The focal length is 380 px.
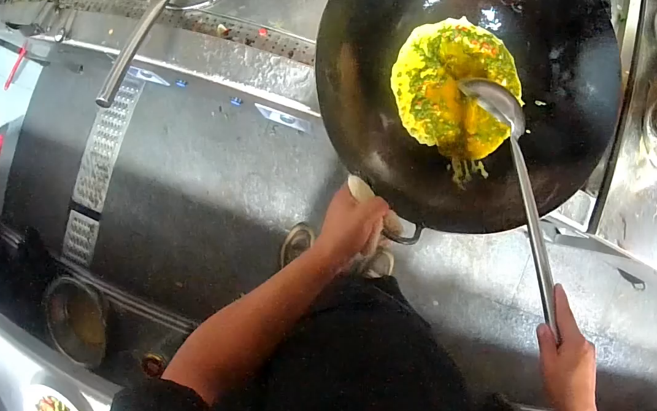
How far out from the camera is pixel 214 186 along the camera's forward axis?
4.631 feet

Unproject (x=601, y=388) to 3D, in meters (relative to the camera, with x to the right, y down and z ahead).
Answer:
(1.392, 0.956, 1.421)

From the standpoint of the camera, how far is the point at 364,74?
524 mm

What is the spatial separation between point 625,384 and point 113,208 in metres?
2.72

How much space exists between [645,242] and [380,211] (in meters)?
0.65

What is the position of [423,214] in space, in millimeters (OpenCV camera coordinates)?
(137, 12, 537)

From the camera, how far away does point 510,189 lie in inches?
22.48

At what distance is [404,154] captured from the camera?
0.57 m

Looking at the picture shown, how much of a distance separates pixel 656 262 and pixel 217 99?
154.1 cm

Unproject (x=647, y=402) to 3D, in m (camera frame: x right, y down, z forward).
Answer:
(1.848, 1.165, 1.411)

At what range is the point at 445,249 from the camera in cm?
142.6

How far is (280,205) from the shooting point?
141.7 centimetres

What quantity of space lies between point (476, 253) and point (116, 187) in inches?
60.01

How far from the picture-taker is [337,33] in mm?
466

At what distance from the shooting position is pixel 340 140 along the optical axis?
0.49m

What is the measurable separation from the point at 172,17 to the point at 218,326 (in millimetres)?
636

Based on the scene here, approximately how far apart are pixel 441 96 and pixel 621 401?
2.04m

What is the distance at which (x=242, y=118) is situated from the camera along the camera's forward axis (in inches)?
56.36
